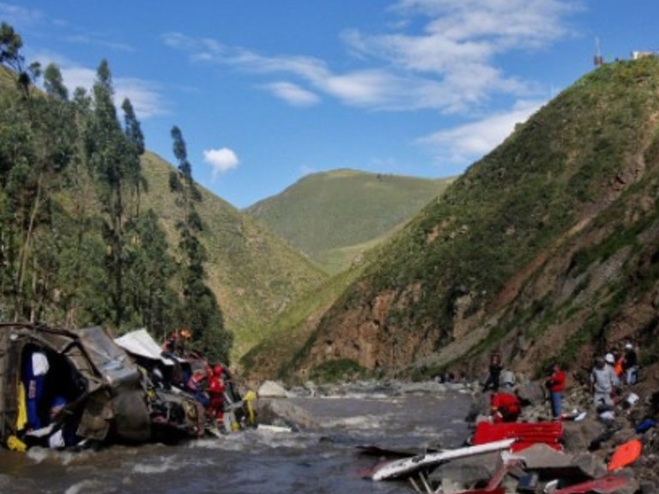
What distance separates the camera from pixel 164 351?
22.3m

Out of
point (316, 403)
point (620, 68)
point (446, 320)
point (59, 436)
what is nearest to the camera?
point (59, 436)

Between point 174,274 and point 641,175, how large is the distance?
139 ft

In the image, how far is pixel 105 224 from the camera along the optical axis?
65280mm

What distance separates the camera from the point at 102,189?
231 ft

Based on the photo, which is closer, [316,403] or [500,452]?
[500,452]

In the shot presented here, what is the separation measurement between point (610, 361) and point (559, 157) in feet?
178

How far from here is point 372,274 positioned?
79543 millimetres

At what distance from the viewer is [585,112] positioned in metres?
74.2

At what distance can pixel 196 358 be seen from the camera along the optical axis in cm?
2477

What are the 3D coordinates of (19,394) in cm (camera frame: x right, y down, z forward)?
(-688, 327, 1796)

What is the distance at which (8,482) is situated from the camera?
48.0 ft

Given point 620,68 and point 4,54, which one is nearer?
point 4,54

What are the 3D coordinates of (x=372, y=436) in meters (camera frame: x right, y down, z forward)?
(1.32, 5.76, 24.03)

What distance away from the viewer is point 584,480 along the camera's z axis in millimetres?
11354

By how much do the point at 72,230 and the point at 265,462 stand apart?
5170 centimetres

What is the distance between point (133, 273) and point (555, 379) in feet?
168

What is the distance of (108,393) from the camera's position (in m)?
17.5

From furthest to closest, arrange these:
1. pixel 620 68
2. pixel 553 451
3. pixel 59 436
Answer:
pixel 620 68, pixel 59 436, pixel 553 451

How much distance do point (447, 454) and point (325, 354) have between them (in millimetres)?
63160

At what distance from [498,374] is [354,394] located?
24539 millimetres

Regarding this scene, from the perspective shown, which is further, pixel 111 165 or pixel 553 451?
pixel 111 165

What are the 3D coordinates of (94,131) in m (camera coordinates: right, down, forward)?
(-22.96, -11.32, 78.59)
